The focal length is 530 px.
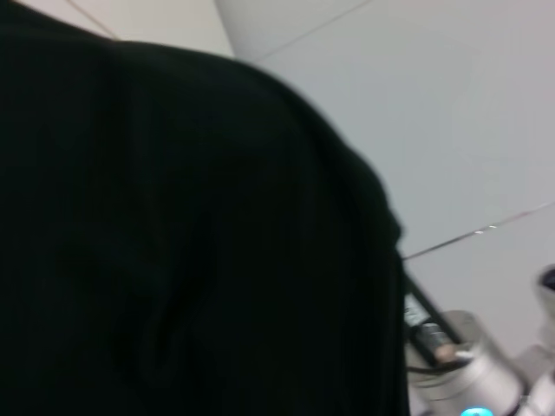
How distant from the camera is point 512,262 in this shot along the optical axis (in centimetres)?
67.3

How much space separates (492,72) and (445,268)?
10.47 inches

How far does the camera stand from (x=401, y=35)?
747mm

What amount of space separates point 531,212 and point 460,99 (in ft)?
0.57

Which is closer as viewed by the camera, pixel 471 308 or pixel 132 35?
pixel 132 35

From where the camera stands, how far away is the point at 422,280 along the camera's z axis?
2.331 feet

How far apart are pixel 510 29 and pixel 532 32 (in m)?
0.03

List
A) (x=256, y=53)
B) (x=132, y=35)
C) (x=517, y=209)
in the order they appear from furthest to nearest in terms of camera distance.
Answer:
(x=256, y=53) > (x=517, y=209) > (x=132, y=35)

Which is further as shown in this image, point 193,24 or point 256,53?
point 256,53

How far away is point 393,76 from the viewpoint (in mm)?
747

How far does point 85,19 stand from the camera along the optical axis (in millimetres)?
391

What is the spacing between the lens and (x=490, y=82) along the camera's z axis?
70.2cm

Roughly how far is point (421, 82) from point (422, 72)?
0.047ft

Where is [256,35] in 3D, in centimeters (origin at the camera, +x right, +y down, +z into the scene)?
(-2.3, -27.3, 82.5)

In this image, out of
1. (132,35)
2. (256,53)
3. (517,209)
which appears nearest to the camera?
(132,35)

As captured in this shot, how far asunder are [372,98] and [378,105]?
0.01m

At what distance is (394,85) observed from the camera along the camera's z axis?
0.74 meters

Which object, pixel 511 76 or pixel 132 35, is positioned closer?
pixel 132 35

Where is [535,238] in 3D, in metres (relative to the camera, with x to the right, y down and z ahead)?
(0.330, 0.034, 0.667)

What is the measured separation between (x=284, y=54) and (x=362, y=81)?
13.0 centimetres

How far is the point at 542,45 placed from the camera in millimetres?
683

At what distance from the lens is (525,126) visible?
684 millimetres

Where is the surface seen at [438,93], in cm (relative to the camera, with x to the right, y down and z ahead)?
(22.7, -16.1, 72.4)
